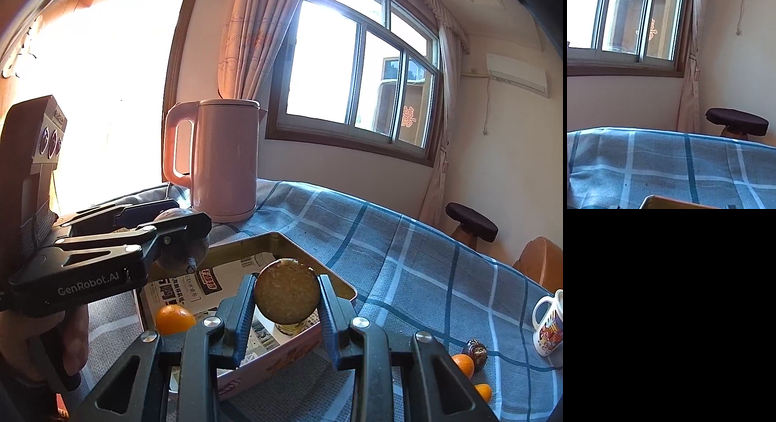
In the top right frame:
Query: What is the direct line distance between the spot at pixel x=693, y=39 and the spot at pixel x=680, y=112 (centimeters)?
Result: That's roughly 78.3 centimeters.
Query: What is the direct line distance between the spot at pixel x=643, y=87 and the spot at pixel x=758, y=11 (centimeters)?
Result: That's roughly 158.1 centimeters.
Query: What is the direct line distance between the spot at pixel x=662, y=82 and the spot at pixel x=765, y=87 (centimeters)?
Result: That's roughly 112.3 centimeters.
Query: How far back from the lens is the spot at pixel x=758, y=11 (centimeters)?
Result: The depth is 242.4 centimeters.
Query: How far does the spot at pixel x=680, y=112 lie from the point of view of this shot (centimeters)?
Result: Estimated at 256.0 centimeters.
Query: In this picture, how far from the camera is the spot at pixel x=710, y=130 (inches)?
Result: Around 102.4 inches.
